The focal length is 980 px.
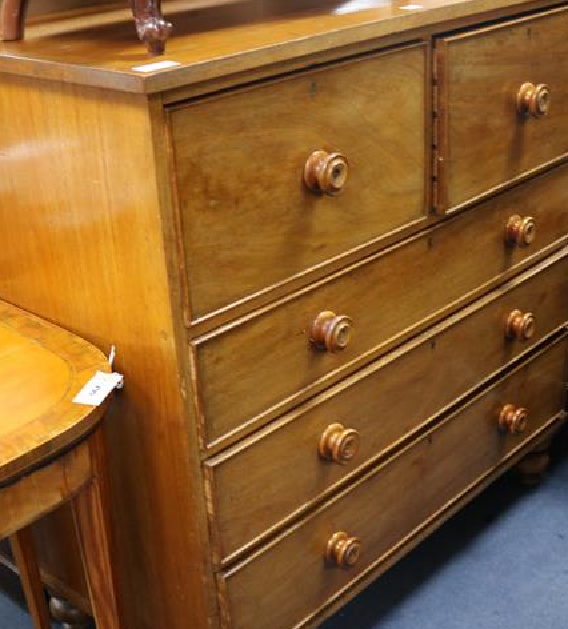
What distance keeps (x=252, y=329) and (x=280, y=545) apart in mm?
351

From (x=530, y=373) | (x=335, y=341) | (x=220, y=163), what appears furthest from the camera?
(x=530, y=373)

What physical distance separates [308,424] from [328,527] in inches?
7.9

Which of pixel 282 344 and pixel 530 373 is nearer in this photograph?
pixel 282 344

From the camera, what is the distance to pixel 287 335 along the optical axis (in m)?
1.29

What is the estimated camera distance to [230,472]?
1275 mm

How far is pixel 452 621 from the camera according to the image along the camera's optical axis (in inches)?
67.7

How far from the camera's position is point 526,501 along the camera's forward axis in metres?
2.03

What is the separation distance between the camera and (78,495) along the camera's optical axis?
120cm

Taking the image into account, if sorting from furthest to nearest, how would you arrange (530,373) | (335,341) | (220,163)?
(530,373)
(335,341)
(220,163)

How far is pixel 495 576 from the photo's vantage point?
183 centimetres

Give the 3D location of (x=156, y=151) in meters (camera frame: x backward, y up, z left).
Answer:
(-1.06, 0.18, 0.14)

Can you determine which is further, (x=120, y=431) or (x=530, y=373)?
(x=530, y=373)

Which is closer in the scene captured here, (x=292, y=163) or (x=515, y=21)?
(x=292, y=163)

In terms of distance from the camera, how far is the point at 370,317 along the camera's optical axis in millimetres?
1428

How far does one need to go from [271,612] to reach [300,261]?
20.7 inches

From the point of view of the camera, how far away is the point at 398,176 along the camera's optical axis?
1387mm

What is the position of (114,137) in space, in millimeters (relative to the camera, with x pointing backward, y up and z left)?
(-1102, 197, 190)

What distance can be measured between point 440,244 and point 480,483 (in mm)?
534

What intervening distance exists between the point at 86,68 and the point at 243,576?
0.71 meters

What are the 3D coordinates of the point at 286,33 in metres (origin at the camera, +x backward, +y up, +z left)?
(-1.20, 0.34, 0.00)

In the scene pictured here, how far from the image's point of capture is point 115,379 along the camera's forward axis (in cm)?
120

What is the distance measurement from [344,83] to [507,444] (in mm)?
888
